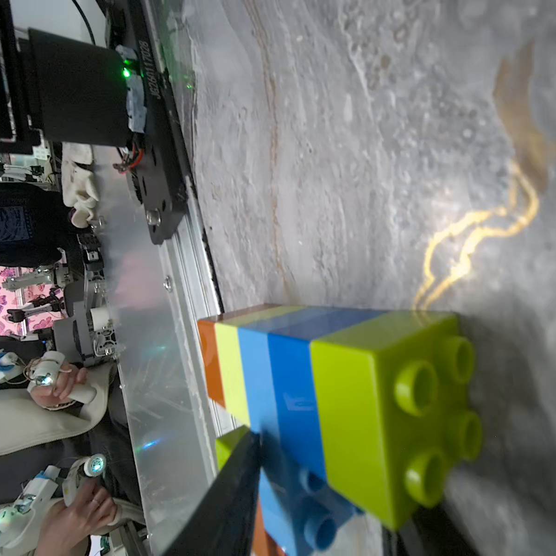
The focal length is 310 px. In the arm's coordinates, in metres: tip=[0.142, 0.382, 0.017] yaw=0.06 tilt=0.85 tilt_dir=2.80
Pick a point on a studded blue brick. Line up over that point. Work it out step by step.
Studded blue brick: pixel (308, 500)
Going straight down, the gripper lands at: (323, 449)
Gap right in the image ≈ 0.009 m (as if seen from straight overhead; perspective puts the point's pixel left of the landing spot)
Gap up in the image ≈ -0.002 m
Image right, in the arm's axes = (cos(yaw), sin(yaw)) = (cos(0.06), sin(0.06)) = (0.998, 0.060)
Image up, in the arm's axes = (-sin(yaw), cos(yaw)) = (-0.060, 0.998)
Move = gap right · image right + gap up · image up = 0.009 · (0.998, 0.060) + (-0.002) · (-0.060, 0.998) = (0.009, -0.001) m
Target = tip + move = (0.142, 0.382) + (0.009, -0.001) = (0.151, 0.381) m
Distance to move = √(0.009² + (-0.001)²) = 0.009 m
Already lined up (within 0.02 m)? 0.009 < 0.02, so yes
